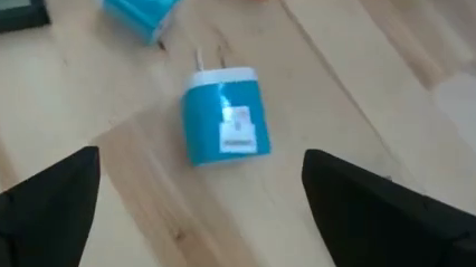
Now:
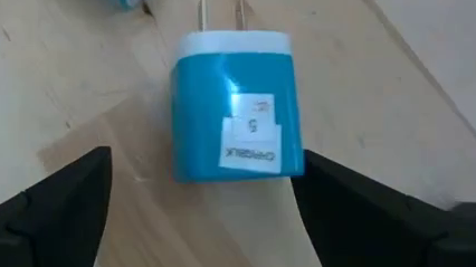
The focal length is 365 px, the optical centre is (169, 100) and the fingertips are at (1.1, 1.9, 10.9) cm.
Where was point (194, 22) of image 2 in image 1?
[194, 63]
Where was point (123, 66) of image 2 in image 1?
[145, 84]
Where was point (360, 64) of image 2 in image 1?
[304, 83]
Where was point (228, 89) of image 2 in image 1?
[221, 105]
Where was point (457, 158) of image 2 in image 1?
[361, 143]
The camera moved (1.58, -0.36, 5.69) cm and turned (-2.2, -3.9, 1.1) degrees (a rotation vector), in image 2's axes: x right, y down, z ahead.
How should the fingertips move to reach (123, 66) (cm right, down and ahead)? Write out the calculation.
In image 1: (145, 84)
Lens distortion: small
With the camera's turn undone = (145, 84) rotated by (2.2, 3.9, -1.1) degrees = (169, 70)
Shift in x = 169 - 123 = 46 px
Pixels from centre = 169 - 169 = 0 px
Depth = (focal length * move right - pixels from centre * move ahead) / shift = (365 * 1.58 - 0 * 5.69) / 46 = (576.7 - 0) / 46 = 576.7 / 46 = 12.5 cm
Right of the camera = (x - centre x) * depth / focal length = (123 - 169) * 12.5 / 365 = -1.6 cm
Down from the camera = (y - centre y) * depth / focal length = (66 - 100) * 12.5 / 365 = -1.2 cm
Offset = (right, down, depth) - fingertips = (-1.6, -1.2, 12.5) - (1.1, 1.9, 10.9) = (-2.7, -3.1, 1.6) cm
If I closed now, would that point be between the fingertips? no
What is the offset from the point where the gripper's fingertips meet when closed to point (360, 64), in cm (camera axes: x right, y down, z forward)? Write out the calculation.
In image 1: (304, 83)
Lens distortion: small
With the camera's turn undone = (304, 83) rotated by (2.2, 3.9, -1.1) degrees = (333, 65)
Shift in x = 333 - 360 = -27 px
Pixels from centre = 333 - 169 = 164 px
Depth = (focal length * move right - pixels from centre * move ahead) / shift = (365 * 1.58 - 164 * 5.69) / (-27) = (576.7 - 933.16) / (-27) = -356.46 / (-27) = 13.2 cm
Right of the camera = (x - centre x) * depth / focal length = (360 - 169) * 13.2 / 365 = 6.9 cm
Down from the camera = (y - centre y) * depth / focal length = (64 - 100) * 13.2 / 365 = -1.3 cm
Offset = (right, down, depth) - fingertips = (6.9, -1.3, 13.2) - (1.1, 1.9, 10.9) = (5.8, -3.2, 2.3) cm
If I closed now, would that point be between the fingertips? no
